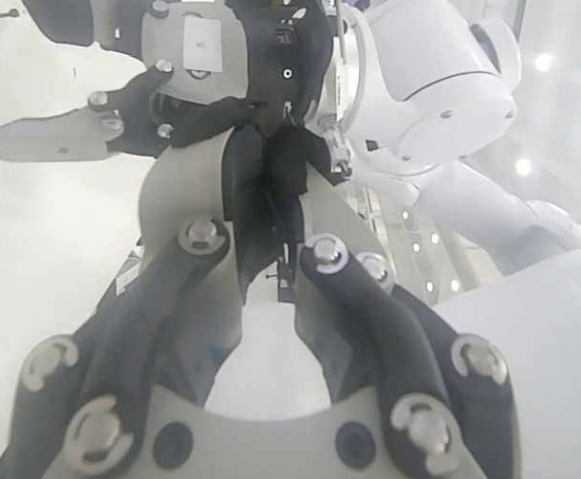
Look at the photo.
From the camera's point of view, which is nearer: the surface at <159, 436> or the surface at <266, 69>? The surface at <159, 436>.
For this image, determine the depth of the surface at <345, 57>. 216 millimeters.
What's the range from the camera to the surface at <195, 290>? 87 millimeters.
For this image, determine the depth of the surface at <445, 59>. 238 millimeters.
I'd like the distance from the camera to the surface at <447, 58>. 239 millimeters.
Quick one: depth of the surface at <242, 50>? 215 millimeters.
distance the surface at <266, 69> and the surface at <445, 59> 109 millimeters.
